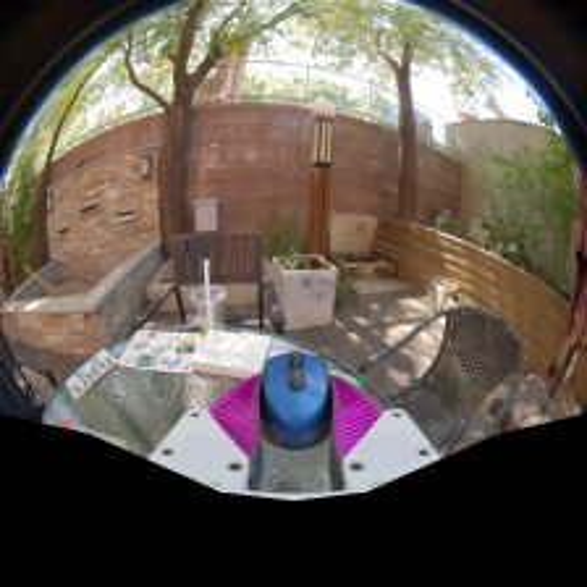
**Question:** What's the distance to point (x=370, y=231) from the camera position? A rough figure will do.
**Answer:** 11 feet.

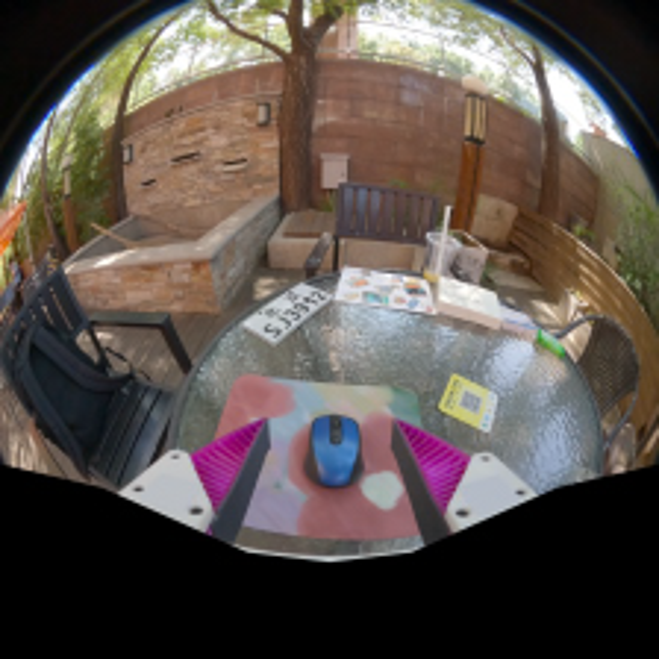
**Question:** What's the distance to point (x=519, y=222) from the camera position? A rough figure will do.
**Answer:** 9 feet.

